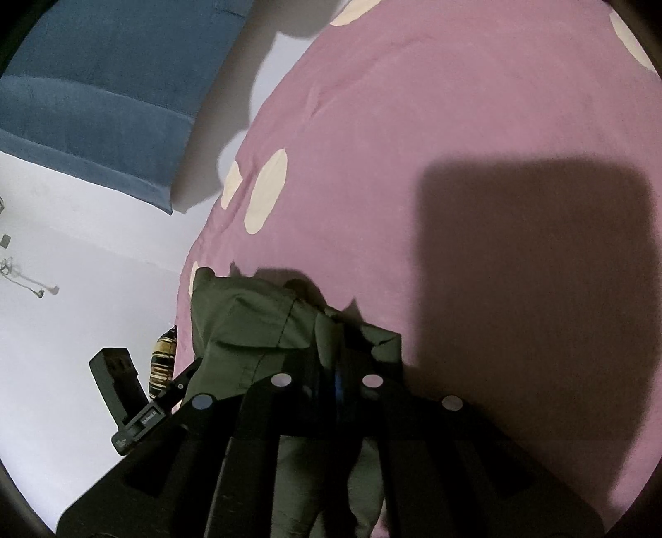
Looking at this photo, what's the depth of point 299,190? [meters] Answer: 0.167 m.
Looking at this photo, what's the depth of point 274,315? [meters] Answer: 0.136 m.
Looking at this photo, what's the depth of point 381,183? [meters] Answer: 0.102 m.
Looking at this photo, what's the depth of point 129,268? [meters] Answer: 1.053 m.
